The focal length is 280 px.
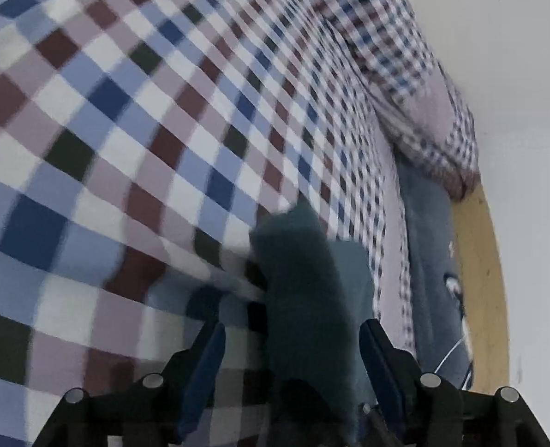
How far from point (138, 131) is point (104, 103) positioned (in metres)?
0.03

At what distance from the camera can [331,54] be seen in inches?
20.95

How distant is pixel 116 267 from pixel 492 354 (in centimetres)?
128.8

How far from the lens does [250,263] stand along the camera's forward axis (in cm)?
22.7

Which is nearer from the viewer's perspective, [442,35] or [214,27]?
[214,27]

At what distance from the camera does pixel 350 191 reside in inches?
18.05

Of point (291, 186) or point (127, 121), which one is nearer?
point (127, 121)

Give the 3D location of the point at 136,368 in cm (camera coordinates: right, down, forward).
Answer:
(-7.7, 7.6, 12.5)

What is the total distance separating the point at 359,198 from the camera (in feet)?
1.62

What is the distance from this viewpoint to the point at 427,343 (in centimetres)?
73.2

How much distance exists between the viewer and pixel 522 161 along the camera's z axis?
1.07 metres

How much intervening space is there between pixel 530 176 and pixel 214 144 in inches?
63.15

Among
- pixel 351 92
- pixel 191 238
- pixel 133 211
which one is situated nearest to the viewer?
pixel 133 211

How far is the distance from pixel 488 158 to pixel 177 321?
5.507ft

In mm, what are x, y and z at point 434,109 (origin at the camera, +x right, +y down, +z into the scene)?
(499, -379, 753)

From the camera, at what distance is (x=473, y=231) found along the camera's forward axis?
1082 millimetres

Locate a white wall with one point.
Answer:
[549,69]

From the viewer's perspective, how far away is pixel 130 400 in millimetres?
65
